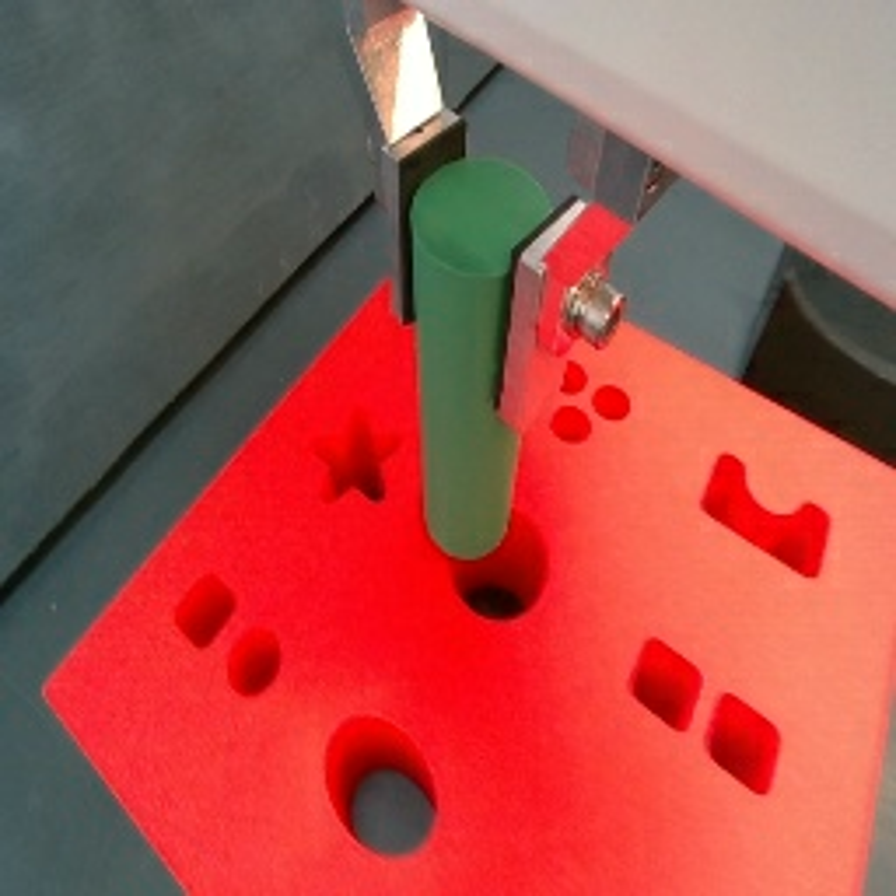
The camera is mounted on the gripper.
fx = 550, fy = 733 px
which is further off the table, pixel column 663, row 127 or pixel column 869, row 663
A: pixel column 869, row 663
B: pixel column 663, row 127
B

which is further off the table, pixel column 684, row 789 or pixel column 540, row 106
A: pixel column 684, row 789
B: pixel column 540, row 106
A

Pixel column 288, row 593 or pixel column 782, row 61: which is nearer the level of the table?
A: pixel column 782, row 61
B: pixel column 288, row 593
B

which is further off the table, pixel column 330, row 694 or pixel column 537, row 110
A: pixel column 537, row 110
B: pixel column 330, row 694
B

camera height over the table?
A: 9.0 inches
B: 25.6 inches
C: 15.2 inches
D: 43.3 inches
A

